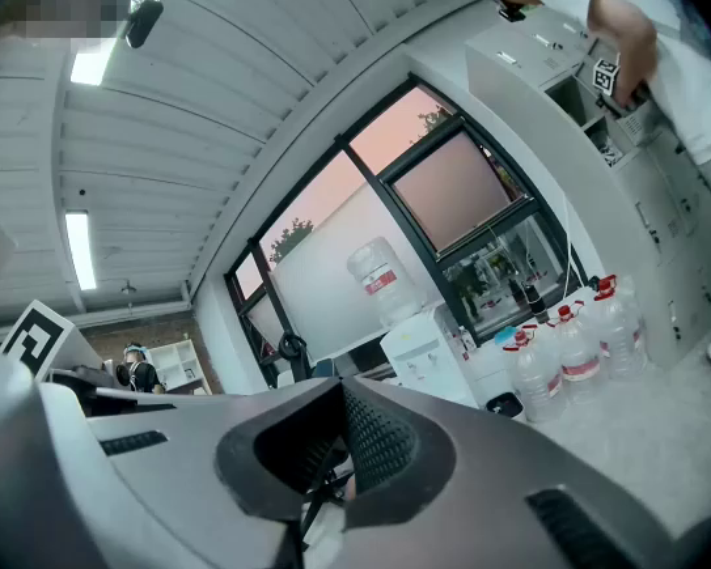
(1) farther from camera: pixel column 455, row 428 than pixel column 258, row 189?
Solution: no
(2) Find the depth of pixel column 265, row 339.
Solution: approximately 266 cm
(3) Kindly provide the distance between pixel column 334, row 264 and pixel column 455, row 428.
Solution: approximately 191 cm
